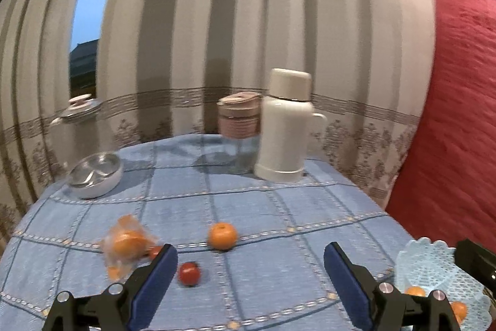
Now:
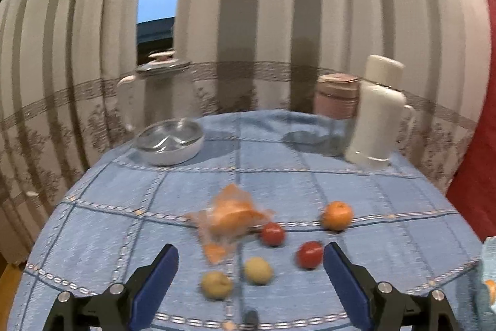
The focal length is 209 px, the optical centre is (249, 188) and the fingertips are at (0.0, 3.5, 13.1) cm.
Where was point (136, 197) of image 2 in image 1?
[65, 229]
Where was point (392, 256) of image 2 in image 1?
[283, 271]
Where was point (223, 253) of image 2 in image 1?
[119, 273]
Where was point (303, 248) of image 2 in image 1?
[182, 268]
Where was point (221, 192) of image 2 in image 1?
[117, 223]
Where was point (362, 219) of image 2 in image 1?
[254, 236]
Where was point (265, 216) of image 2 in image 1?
[150, 242]
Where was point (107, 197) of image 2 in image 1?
[44, 230]
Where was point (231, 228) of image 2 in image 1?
[123, 253]
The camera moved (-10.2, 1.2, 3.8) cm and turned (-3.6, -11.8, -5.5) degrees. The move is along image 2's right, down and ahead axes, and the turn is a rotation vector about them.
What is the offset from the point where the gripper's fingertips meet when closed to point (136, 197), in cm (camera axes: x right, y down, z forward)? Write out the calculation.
In image 1: (65, 229)
Lens distortion: too large to triangulate
Estimated depth ~ 28.1 cm
Right of the camera ~ -17.1 cm
Down from the camera ~ 1.4 cm
From the fingertips = (right, down, depth) - fingertips = (-17.1, 1.4, 28.1) - (0.0, 3.5, 13.1) = (-17.1, -2.1, 15.0) cm
Between the fingers? no
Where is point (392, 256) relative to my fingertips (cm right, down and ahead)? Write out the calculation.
In image 1: (283, 271)
Lens distortion: too large to triangulate
Estimated depth ~ 21.6 cm
Right of the camera ~ 18.9 cm
Down from the camera ~ 9.0 cm
From the fingertips = (right, down, depth) - fingertips = (18.9, 9.0, 21.6) - (0.0, 3.5, 13.1) = (18.9, 5.5, 8.5) cm
Between the fingers? no
